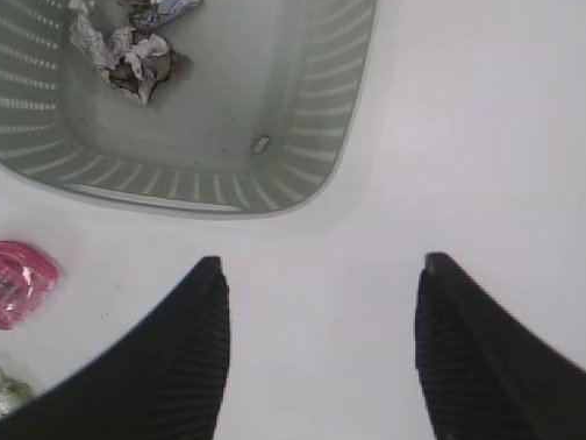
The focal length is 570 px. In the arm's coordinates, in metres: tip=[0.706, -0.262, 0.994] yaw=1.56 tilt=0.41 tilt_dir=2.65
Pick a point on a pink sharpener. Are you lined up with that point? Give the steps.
Pink sharpener: pixel (5, 278)
Spot straight below the gripper: (246, 179)
Error right in the picture ≈ -0.117 m
Error up in the picture ≈ -0.046 m
Picture right, in the arm's axes = (cos(yaw), sin(yaw)) = (cos(1.56), sin(1.56)) = (0.011, 1.000)
Picture up, in the arm's axes = (-sin(yaw), cos(yaw)) = (-1.000, 0.011)
Move = error right * picture right + error up * picture up = -0.117 * (0.011, 1.000) + (-0.046) * (-1.000, 0.011) = (0.045, -0.118) m
Goal = tip + move = (0.706, -0.262) + (0.045, -0.118) = (0.751, -0.380) m
Distance to move = sqrt(0.045^2 + (-0.118)^2) = 0.126 m
Lined up (within 0.02 m)? 0.126 >= 0.02, so no
